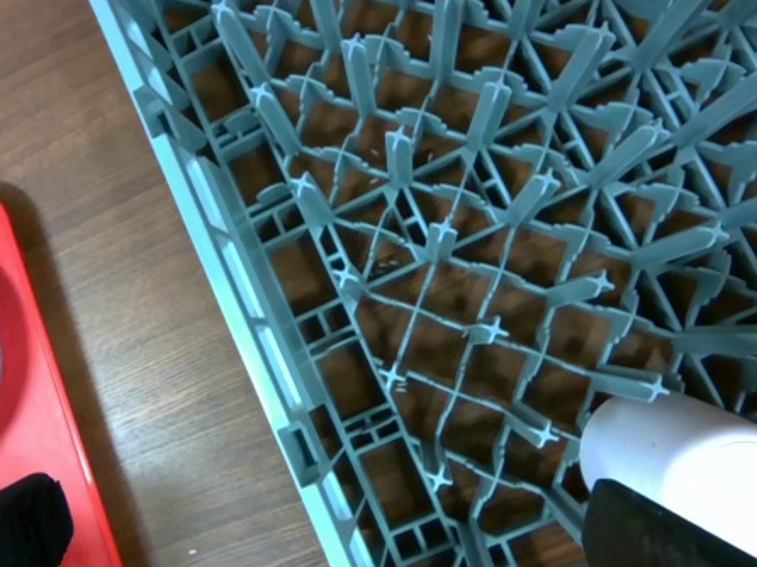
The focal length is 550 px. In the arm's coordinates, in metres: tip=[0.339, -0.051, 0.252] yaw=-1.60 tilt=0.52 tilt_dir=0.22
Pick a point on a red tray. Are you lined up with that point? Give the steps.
Red tray: at (29, 438)
Going straight down, the gripper lands at: (378, 390)
Offset right in the image: about -0.250 m
Offset up in the image: about -0.042 m
Image right, in the arm's axes = (cos(yaw), sin(yaw)) = (cos(-1.60), sin(-1.60)) = (-0.029, -1.000)
Image up, in the arm's axes = (-sin(yaw), cos(yaw)) = (1.000, -0.029)
Move = offset right * image right + offset up * image up = -0.250 * (-0.029, -1.000) + (-0.042) * (1.000, -0.029) = (-0.035, 0.251) m
New position = tip + move = (0.339, -0.051) + (-0.035, 0.251) = (0.304, 0.200) m
Distance to move = sqrt((-0.035)^2 + 0.251^2) = 0.253 m
Lined up (within 0.02 m)? 0.253 >= 0.02, so no
